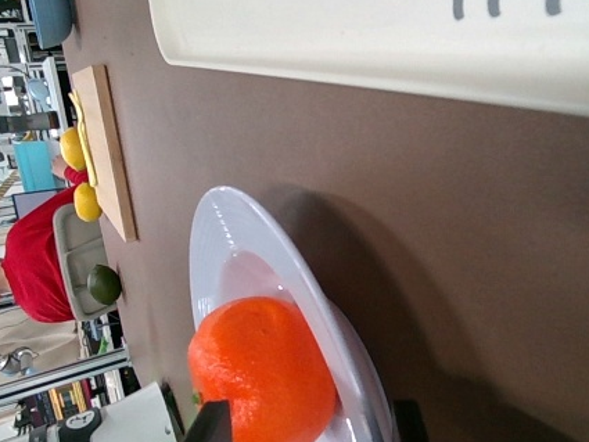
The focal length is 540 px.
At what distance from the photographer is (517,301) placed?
0.136 meters

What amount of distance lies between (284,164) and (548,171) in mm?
151

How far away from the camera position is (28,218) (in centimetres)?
188.7

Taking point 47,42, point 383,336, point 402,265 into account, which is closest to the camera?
point 402,265

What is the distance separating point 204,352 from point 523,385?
0.405 feet

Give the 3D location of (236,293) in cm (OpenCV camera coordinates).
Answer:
(-3.0, 3.7, 28.2)

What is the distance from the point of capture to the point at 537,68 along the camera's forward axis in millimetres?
112

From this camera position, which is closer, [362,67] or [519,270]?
[519,270]

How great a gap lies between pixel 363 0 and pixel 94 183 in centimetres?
90.1

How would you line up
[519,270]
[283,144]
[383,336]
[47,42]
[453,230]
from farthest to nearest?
[47,42], [283,144], [383,336], [453,230], [519,270]

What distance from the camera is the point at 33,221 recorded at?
1.877 metres

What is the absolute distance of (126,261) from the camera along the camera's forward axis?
0.958 metres

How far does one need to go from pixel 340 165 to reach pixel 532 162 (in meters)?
0.094

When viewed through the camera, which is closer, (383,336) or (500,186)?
(500,186)

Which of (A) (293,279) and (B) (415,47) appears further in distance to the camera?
(A) (293,279)

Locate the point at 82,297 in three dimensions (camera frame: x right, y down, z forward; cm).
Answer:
(-72.8, 26.4, 192.0)

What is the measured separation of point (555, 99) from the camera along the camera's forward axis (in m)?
0.101

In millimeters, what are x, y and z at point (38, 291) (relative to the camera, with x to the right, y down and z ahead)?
(-865, 241, 1897)

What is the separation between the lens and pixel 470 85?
0.121 meters

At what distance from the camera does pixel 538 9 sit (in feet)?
0.364

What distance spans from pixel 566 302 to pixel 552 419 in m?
0.034

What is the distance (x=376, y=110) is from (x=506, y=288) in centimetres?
7.4

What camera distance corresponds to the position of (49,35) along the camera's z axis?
0.916 meters
